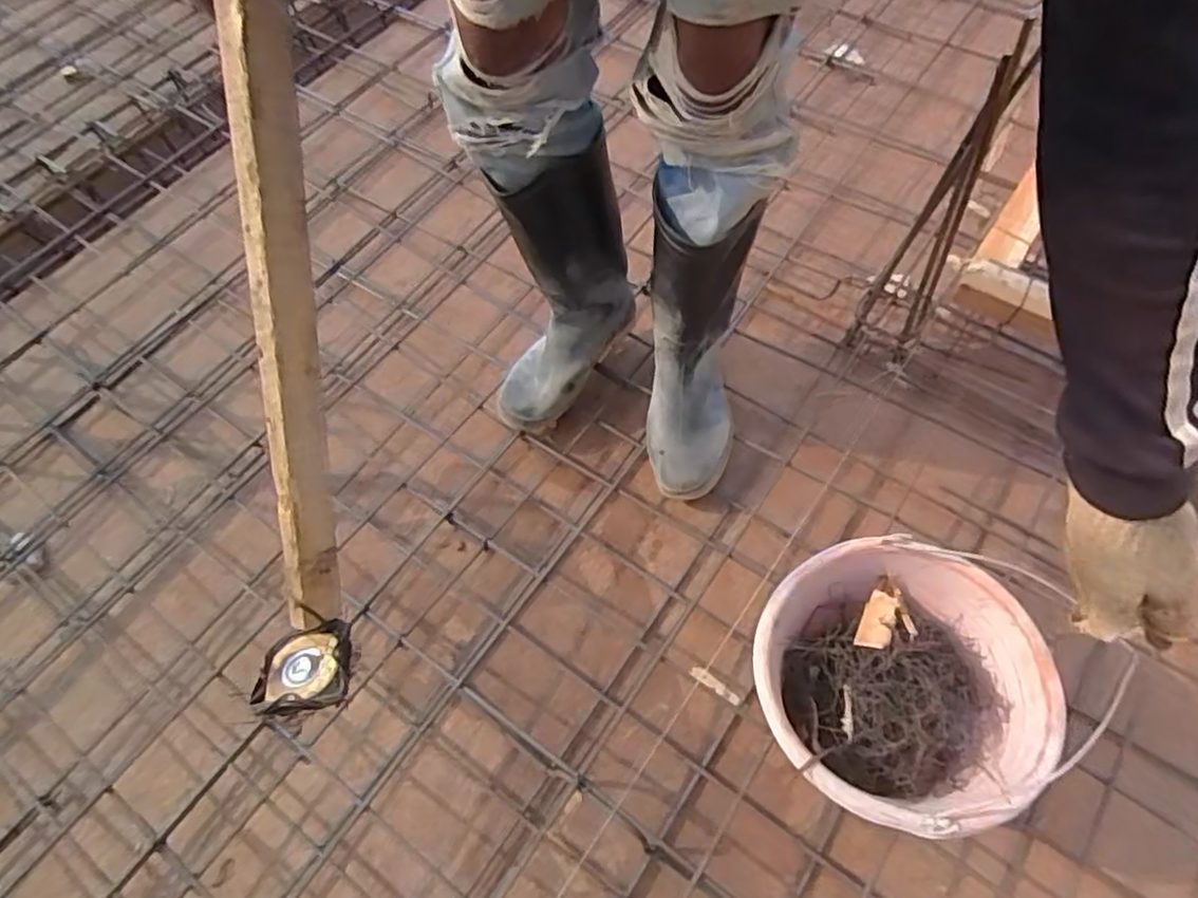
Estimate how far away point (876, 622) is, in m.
0.646
